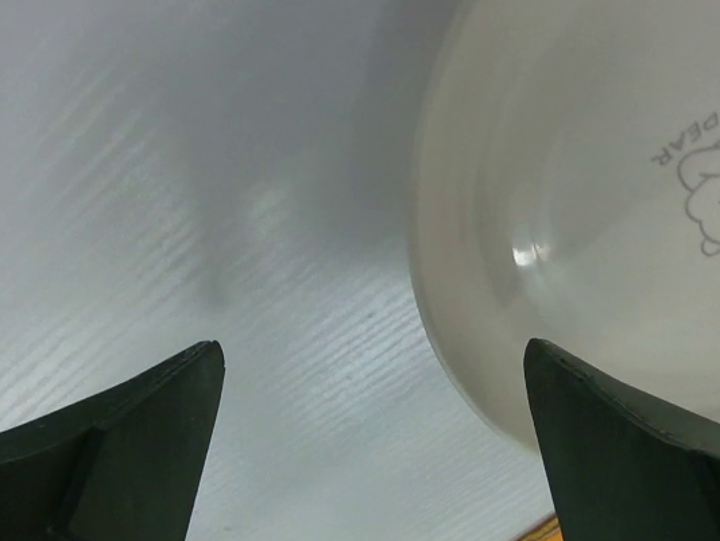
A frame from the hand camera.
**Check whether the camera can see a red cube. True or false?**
False

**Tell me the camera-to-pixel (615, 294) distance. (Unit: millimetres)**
About 164 mm

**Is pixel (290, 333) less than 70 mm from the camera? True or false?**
False

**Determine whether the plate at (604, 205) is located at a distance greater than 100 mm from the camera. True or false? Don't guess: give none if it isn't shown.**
True

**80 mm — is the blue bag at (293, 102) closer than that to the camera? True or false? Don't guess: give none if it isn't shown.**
none

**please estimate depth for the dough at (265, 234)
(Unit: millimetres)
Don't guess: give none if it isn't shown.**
none

